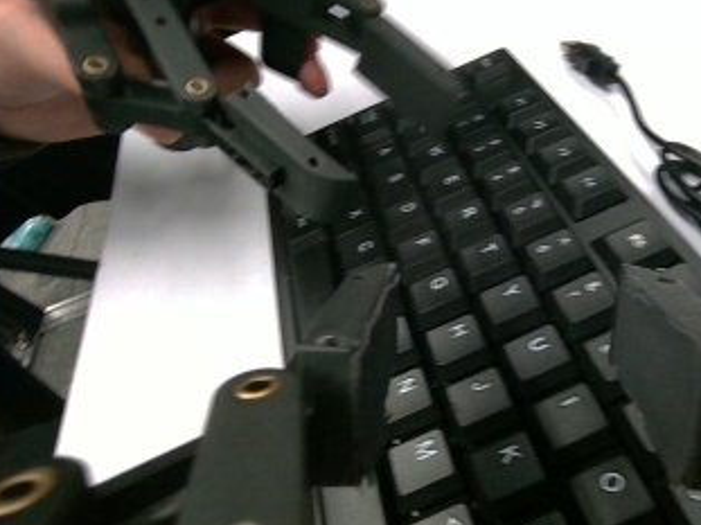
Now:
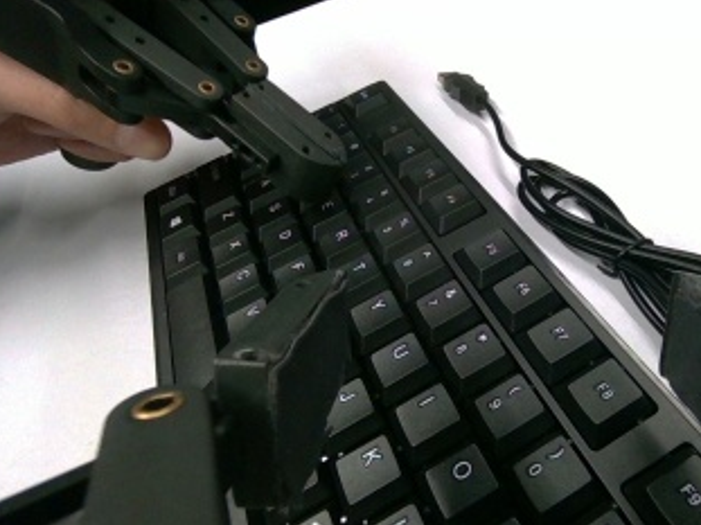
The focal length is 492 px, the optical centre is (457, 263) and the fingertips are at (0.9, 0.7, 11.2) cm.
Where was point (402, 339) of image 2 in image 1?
[540, 330]
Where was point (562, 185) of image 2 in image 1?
out of view
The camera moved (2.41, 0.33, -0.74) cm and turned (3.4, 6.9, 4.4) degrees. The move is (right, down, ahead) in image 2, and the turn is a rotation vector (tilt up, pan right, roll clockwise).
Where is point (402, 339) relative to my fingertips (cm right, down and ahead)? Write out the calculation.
Same point in image 1: (540, 330)
Lens distortion: small
With the camera's turn undone = (540, 330) rotated by (-3.4, -6.9, -4.4) degrees = (486, 355)
Shift in x = 486 - 402 = 84 px
Pixels from centre = 486 - 457 = 29 px
Depth = (focal length · move right - pixels from centre · move ahead) / shift = (492 · 2.41 - 29 · (-0.74)) / 84 = (1185.72 - (-21.46)) / 84 = 1207.18 / 84 = 14.4 cm
Right of the camera = (x - centre x) · depth / focal length = (402 - 457) · 14.4 / 492 = -1.6 cm
Down from the camera = (y - centre y) · depth / focal length = (339 - 263) · 14.4 / 492 = 2.2 cm
Offset = (right, down, depth) - fingertips = (-1.6, 2.2, 14.4) - (0.9, 0.7, 11.2) = (-2.5, 1.5, 3.2) cm
Would the fingertips close on that exact spot? no
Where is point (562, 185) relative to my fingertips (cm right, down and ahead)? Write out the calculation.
Same point in image 1: out of view, so can't triangulate
Estimated depth ≈ 18.7 cm
Right of the camera = (x - centre x) · depth / focal length = (562 - 457) · 18.7 / 492 = 4.0 cm
Down from the camera = (y - centre y) · depth / focal length = (185 - 263) · 18.7 / 492 = -3.0 cm
Offset = (right, down, depth) - fingertips = (4.0, -3.0, 18.7) - (0.9, 0.7, 11.2) = (3.1, -3.7, 7.5) cm
Would the fingertips close on that exact spot? no
